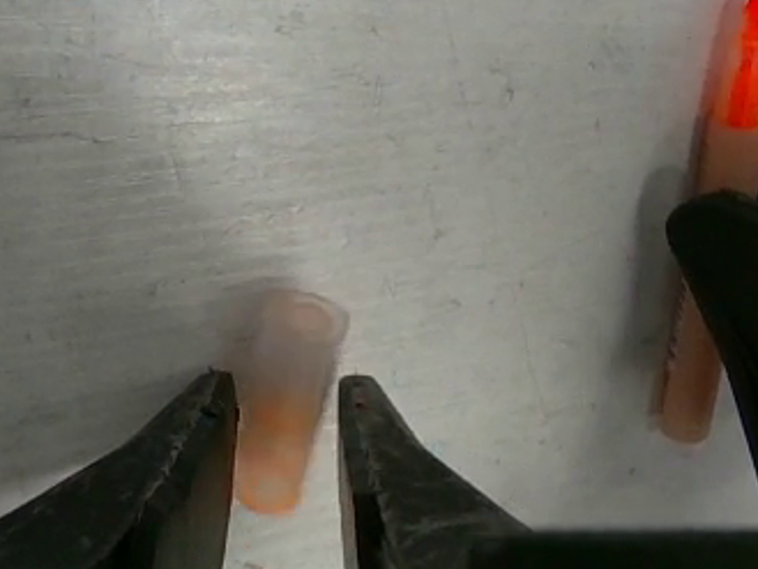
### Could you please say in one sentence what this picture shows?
Dark gripper jaws are positioned around a small, blurry, translucent orange object on a scuffed grey surface, with a longer orange-toned object at the right.

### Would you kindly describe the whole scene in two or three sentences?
The view looks down at a scratched, pale grey surface, with two dark jaws reaching in from the bottom edge. Between them lies a short, see-through object with an orange tint. At the right is a long, slim object with a brownish-orange body and a bright red-orange end, partly hidden by a black shape.

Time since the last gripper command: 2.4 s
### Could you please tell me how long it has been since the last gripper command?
2.4 seconds

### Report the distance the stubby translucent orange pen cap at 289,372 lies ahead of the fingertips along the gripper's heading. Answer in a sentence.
Measured along the approach axis, the fingertips are short of the stubby translucent orange pen cap at 289,372 by 0.5 cm.

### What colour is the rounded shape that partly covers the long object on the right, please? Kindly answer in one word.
Black

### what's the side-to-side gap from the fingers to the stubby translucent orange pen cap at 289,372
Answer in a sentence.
To be in line with the stubby translucent orange pen cap at 289,372, the fingertips should slide 0.1 cm right.

